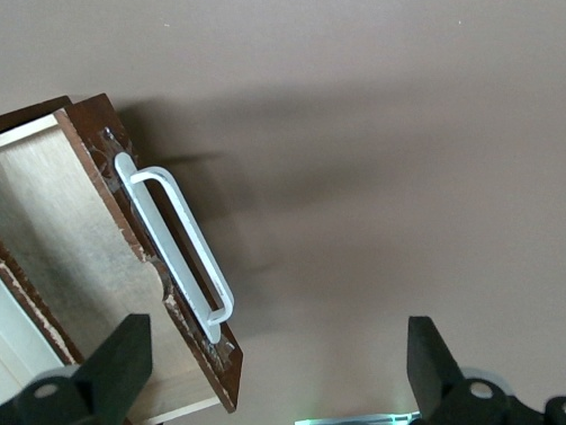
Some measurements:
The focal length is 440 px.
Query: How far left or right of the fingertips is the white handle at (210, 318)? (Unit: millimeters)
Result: left: 83
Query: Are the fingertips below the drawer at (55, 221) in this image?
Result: yes
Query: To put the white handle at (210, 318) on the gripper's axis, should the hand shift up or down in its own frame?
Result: down
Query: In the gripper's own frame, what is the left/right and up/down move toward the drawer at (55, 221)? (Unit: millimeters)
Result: left: 240, down: 53
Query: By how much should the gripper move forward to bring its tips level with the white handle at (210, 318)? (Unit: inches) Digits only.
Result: 9.7
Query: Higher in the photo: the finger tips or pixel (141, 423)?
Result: the finger tips
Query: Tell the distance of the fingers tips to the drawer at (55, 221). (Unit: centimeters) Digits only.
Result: 36.4
